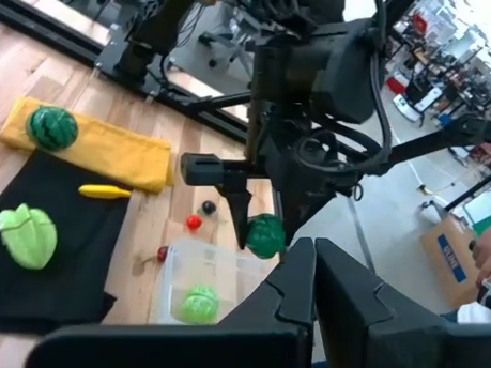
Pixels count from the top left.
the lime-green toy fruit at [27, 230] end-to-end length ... 7.1 centimeters.
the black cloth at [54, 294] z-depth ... 37.8 centimeters.
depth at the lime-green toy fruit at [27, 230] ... 37.9 centimeters.
